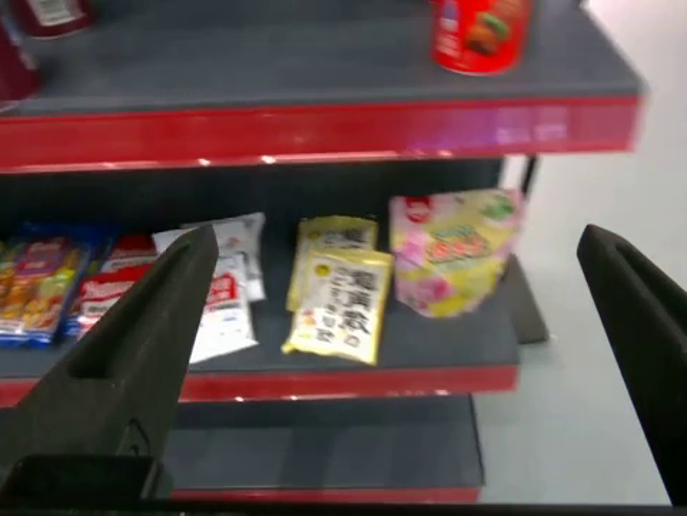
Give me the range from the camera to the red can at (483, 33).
Depth: 0.326 m.

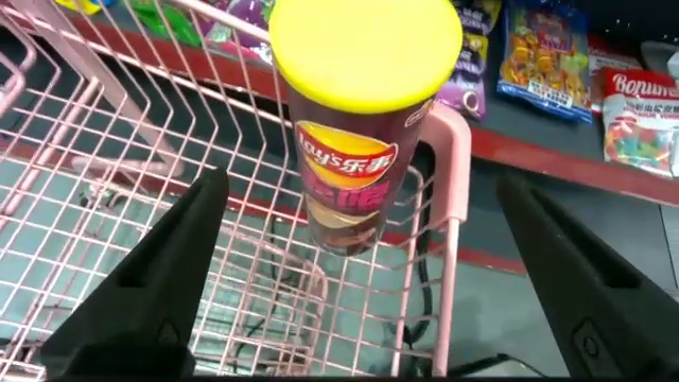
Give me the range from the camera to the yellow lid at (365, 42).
Depth: 0.122 m.

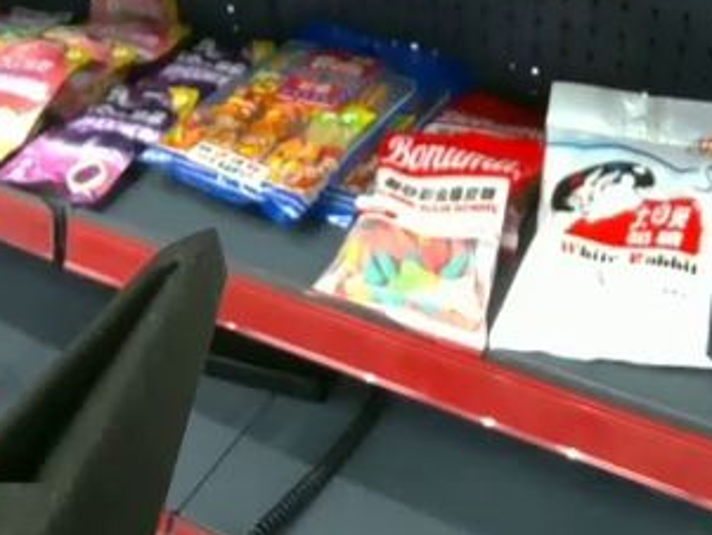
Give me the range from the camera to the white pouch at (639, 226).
Depth: 0.497 m.

